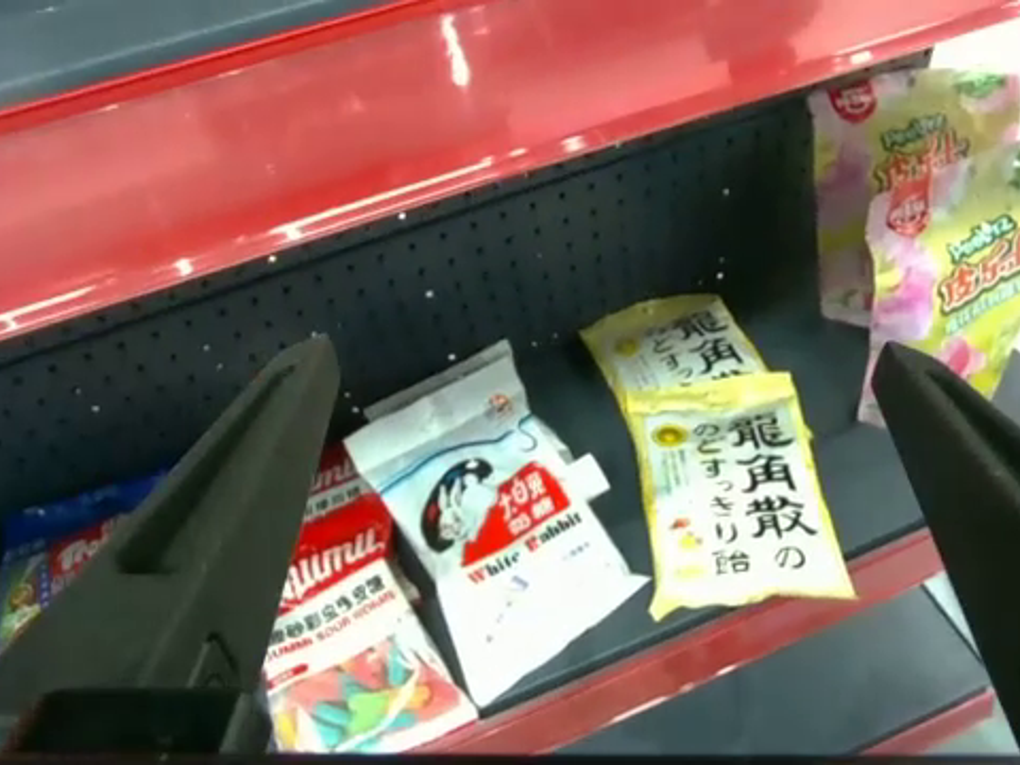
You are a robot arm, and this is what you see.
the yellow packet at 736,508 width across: 12.3 centimeters.
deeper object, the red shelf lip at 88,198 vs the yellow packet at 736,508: The yellow packet.
